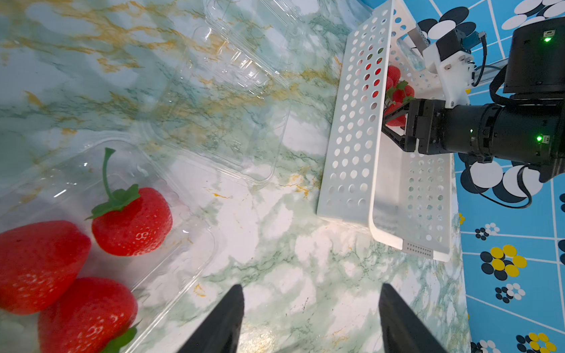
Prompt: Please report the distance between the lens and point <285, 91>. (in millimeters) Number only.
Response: 257

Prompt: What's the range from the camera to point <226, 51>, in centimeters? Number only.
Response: 22.0

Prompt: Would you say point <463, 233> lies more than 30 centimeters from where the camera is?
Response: yes

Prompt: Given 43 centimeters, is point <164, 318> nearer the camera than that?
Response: yes

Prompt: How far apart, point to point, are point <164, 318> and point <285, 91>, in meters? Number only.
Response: 0.224

